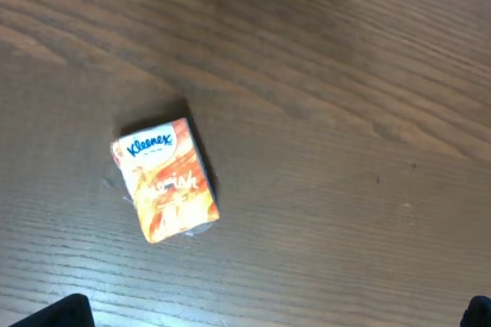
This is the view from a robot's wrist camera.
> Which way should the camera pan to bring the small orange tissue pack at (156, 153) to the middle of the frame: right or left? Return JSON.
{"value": "left"}
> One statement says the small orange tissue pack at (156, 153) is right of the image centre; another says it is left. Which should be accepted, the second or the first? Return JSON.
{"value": "the second"}
